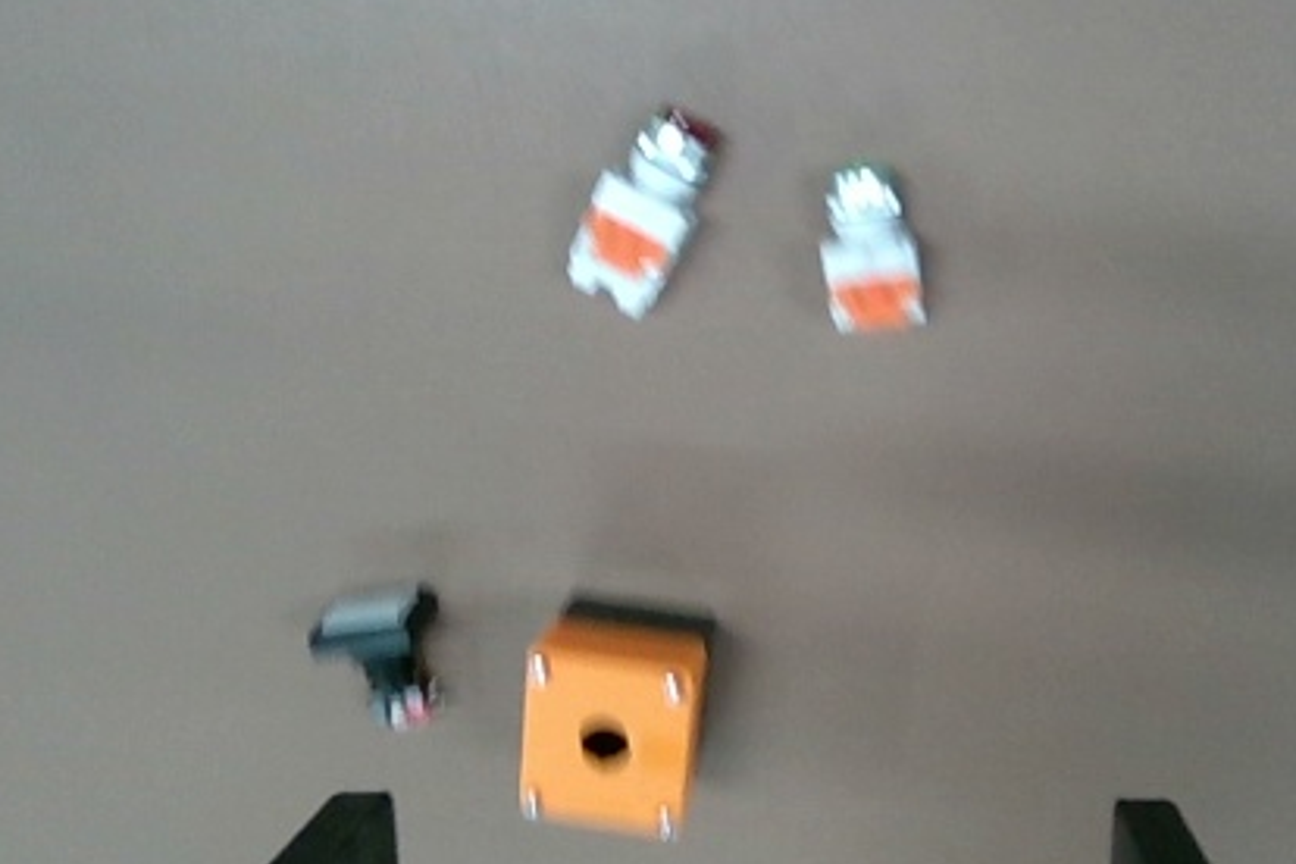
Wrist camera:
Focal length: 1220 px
Query: I'm about to grab the orange box at <621, 668>. How wide is it?
1. 1.7 in
2. 2.9 in
Result: 2
Query: The orange box at <621, 668> — depth?
1. 10.6 in
2. 20.0 in
Result: 2
